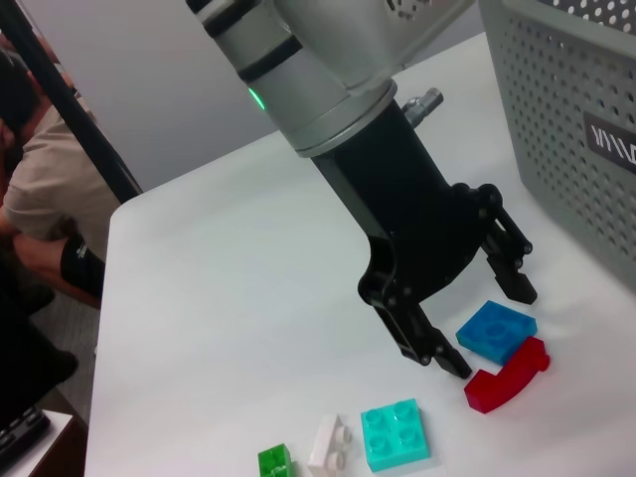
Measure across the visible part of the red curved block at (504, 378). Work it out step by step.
True span ≈ 5.0 cm
Edge pixels: (468, 402), (546, 351)
Apparent span = √((546 - 468)² + (402 - 351)²) = 93 px
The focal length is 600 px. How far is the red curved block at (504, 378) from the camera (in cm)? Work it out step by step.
Distance from the camera = focal length × true span / apparent span = 600 × 5.0 / 93 = 32.3 cm
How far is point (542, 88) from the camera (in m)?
0.332
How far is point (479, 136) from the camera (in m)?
0.533
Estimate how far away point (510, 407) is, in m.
0.317
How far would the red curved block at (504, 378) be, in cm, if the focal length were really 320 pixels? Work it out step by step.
Distance from the camera = focal length × true span / apparent span = 320 × 5.0 / 93 = 17.2 cm
